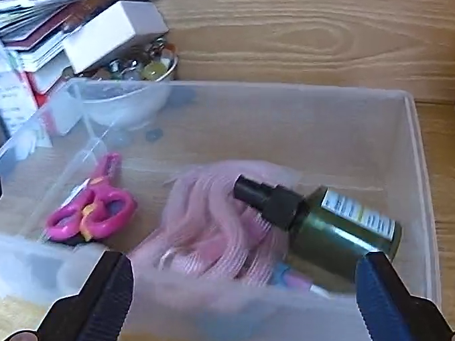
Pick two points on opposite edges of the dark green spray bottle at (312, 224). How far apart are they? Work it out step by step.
Physical size ≈ 4.1 cm
Edges: (297, 256), (329, 188)
Size in pixels = √((329 - 297)² + (256 - 188)²) = 75 px
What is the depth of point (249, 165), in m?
0.28
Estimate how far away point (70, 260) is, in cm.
17.1
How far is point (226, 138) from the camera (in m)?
0.31
